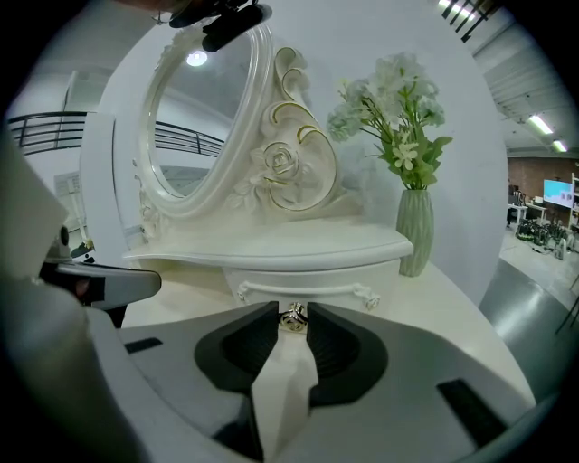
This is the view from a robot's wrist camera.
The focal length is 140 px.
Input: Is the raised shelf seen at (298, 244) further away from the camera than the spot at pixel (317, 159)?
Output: nope
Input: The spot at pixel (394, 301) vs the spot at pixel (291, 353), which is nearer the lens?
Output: Out of the spot at pixel (394, 301) and the spot at pixel (291, 353), closest to the camera is the spot at pixel (291, 353).
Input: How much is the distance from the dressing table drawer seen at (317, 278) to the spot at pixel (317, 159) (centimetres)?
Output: A straight line from the dressing table drawer seen at (317, 278) to the spot at pixel (317, 159) would be 17.3 centimeters long.
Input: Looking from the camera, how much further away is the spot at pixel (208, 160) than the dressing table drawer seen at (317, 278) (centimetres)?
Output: The spot at pixel (208, 160) is more remote from the camera than the dressing table drawer seen at (317, 278) by 336.7 centimeters.
